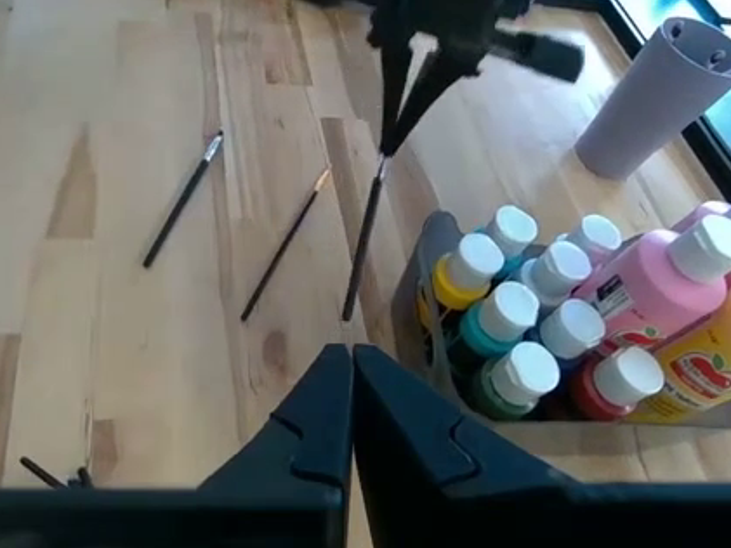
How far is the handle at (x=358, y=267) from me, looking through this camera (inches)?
16.4 in
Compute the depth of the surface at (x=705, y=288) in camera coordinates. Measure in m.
0.296 m
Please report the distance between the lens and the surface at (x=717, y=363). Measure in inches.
12.4 in
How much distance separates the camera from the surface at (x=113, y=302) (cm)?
34.6 cm
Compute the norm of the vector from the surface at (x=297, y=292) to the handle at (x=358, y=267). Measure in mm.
52 mm
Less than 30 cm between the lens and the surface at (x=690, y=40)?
no
